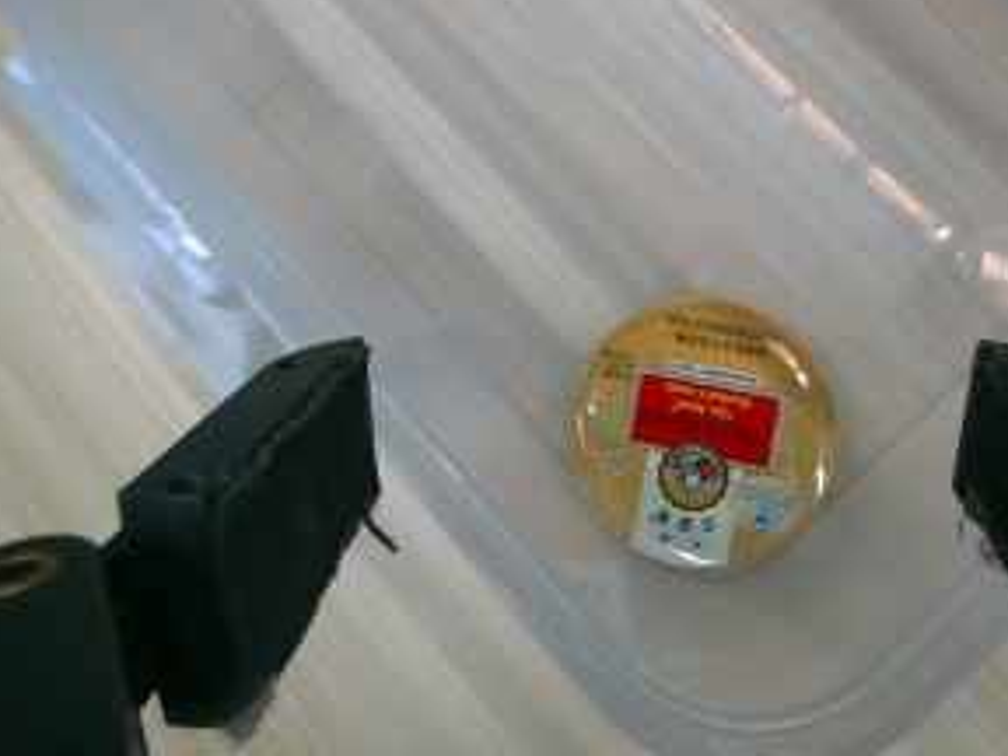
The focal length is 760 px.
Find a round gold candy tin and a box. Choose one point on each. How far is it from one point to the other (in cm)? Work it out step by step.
Round gold candy tin: pixel (701, 432), depth ≈ 19.5 cm
Box: pixel (446, 134), depth ≈ 23.7 cm
Offset across the image ≈ 11.4 cm
Depth offset = 23.7 − 19.5 = 4.2 cm
Total distance = √(offset across the image² + depth offset²) = √(11.4² + 4.2²) = 12.1 cm
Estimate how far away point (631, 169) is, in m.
0.232
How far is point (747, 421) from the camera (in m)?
0.195
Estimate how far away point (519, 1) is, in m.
0.240
